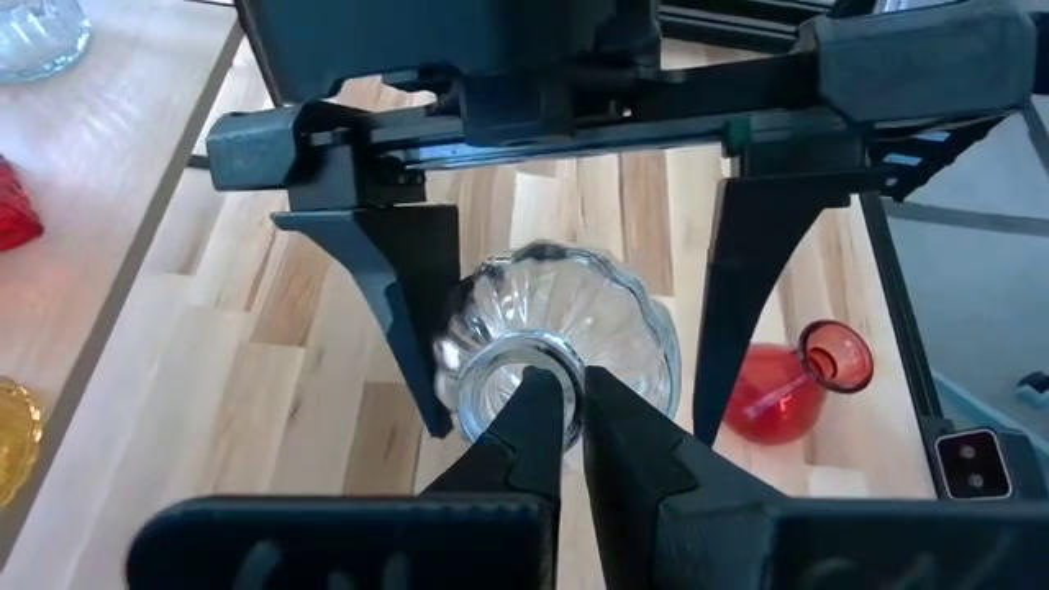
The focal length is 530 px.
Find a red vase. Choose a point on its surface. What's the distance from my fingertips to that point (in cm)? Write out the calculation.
Where the fingertips would meet: at (577, 393), depth ≈ 11.0 cm
Red vase: at (789, 376), depth ≈ 32.3 cm
Ahead = object depth − fingertip depth = 32.3 − 11.0 = 21.3 cm
Right of the fingertips ≈ 15.0 cm
Down from the fingertips ≈ 2.7 cm
Straight-line distance = √(ahead² + right² + down²) = √(21.3² + 15.0² + 2.7²) = 26.2 cm
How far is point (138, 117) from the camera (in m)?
0.258
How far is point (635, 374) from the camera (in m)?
0.133
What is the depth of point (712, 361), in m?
0.131
